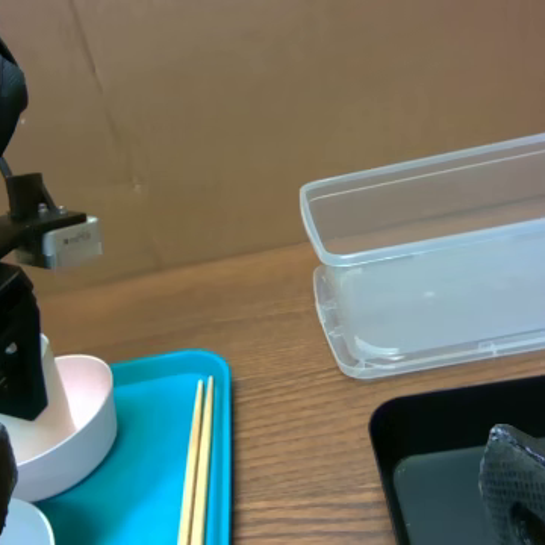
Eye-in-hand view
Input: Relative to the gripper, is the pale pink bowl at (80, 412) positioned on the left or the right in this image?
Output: left
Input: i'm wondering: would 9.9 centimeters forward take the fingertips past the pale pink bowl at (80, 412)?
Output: nope
